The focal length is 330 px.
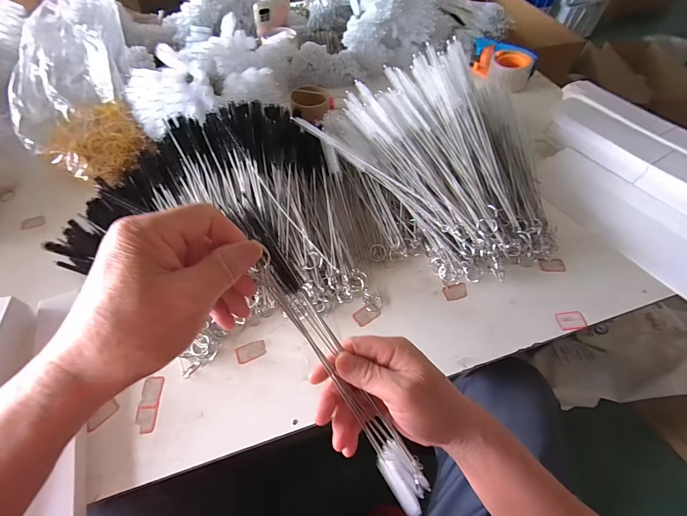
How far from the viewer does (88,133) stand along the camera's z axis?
53.5 centimetres

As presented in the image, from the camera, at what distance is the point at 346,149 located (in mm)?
528

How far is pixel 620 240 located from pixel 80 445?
802mm

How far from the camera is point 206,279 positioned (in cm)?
19.8

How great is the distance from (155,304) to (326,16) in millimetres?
937

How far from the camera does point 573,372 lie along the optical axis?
0.882 meters

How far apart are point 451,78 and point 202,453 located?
0.595 meters

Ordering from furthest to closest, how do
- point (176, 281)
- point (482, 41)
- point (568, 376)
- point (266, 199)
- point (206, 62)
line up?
point (568, 376) > point (482, 41) > point (206, 62) > point (266, 199) > point (176, 281)

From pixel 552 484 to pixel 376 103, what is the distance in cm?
51.8

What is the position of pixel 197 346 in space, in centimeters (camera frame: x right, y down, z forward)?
(-18.1, 11.0, 40.7)

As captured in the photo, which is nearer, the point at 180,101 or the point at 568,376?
the point at 180,101

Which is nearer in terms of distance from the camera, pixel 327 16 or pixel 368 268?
pixel 368 268

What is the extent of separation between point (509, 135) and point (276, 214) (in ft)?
1.326

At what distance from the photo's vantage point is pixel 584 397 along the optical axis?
867mm

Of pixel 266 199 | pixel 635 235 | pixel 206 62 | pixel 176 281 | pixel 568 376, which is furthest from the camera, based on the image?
pixel 568 376

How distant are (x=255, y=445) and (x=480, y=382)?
303mm

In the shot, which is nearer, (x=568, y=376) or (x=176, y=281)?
(x=176, y=281)

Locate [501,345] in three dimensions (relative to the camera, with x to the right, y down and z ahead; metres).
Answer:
(0.204, 0.113, 0.425)

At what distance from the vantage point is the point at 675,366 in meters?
0.685

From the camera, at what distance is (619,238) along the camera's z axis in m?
0.547

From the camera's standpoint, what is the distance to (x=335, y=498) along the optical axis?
638 millimetres

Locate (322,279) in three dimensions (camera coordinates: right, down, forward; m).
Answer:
(-0.028, 0.029, 0.436)

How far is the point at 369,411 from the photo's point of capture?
308 mm
